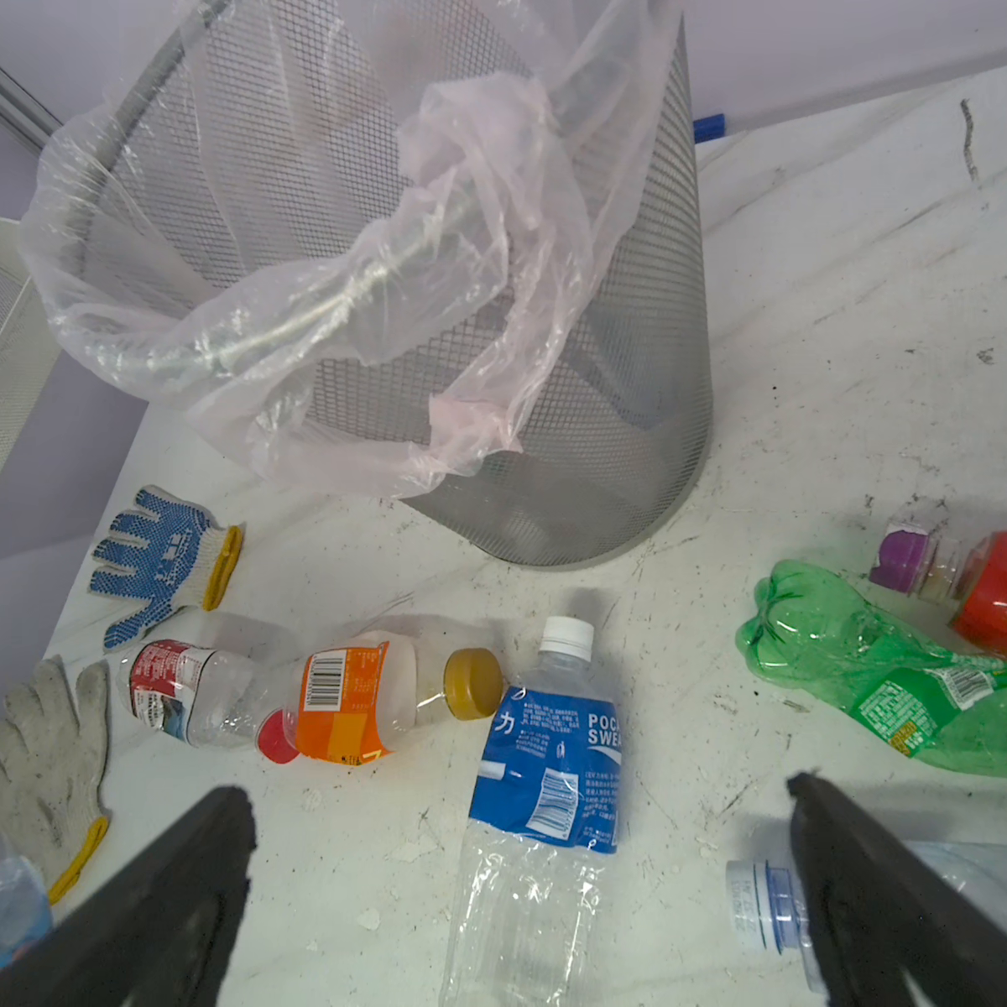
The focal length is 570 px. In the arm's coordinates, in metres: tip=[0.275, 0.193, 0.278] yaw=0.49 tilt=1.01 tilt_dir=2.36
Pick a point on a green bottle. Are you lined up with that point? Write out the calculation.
Green bottle: at (961, 711)
Where the gripper would land, going straight down: (717, 801)
Error right in the picture ≈ 0.112 m
Error up in the picture ≈ 0.032 m
Picture right, in the arm's axes = (cos(yaw), sin(yaw)) = (cos(0.49), sin(0.49)) = (0.882, 0.471)
Picture up, in the arm's axes = (-sin(yaw), cos(yaw)) = (-0.471, 0.882)
Move = error right × picture right + error up × picture up = 0.112 × (0.882, 0.471) + 0.032 × (-0.471, 0.882) = (0.084, 0.081) m
New position = tip + move = (0.275, 0.193) + (0.084, 0.081) = (0.359, 0.274) m
Length of the move = √(0.084² + 0.081²) = 0.117 m
Lined up (within 0.02 m)? 0.117 ≥ 0.02, so no
